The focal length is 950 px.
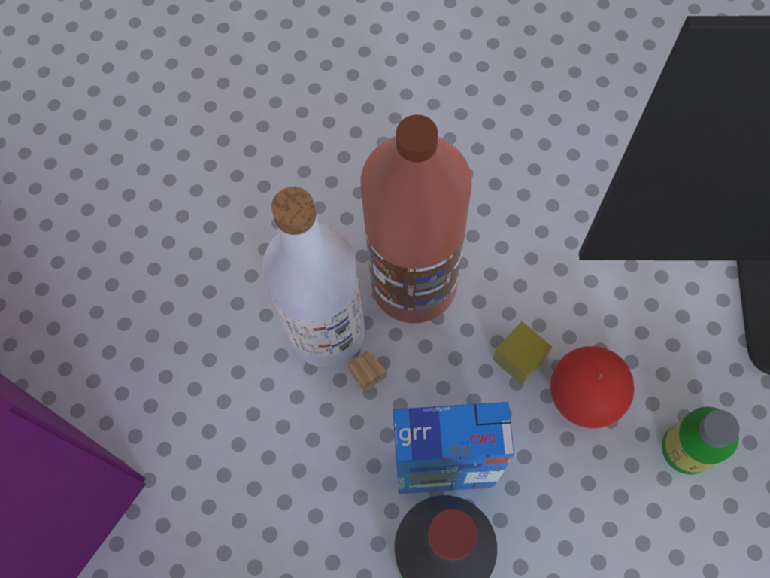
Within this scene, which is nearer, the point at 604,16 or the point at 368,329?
the point at 368,329

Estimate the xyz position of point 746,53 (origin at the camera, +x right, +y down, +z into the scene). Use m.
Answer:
(0.209, -0.136, 0.547)

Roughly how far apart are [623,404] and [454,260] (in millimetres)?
205

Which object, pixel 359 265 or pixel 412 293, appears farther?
pixel 359 265

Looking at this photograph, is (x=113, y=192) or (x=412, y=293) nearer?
(x=412, y=293)

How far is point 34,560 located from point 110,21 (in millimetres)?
612

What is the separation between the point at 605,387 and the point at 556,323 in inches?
4.41

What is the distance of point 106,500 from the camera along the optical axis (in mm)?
832

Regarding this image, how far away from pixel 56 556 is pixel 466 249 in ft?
1.58

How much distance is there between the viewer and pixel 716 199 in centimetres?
73.4

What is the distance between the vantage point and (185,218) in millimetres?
994

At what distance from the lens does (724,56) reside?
0.55 m

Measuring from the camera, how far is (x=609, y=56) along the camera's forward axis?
1.05 meters

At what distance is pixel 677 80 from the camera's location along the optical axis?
1.885 ft

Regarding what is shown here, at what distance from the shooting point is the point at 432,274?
82.4 centimetres

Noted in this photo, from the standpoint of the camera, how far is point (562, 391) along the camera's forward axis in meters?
0.87

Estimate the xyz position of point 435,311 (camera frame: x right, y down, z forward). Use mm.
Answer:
(49, 23, 931)
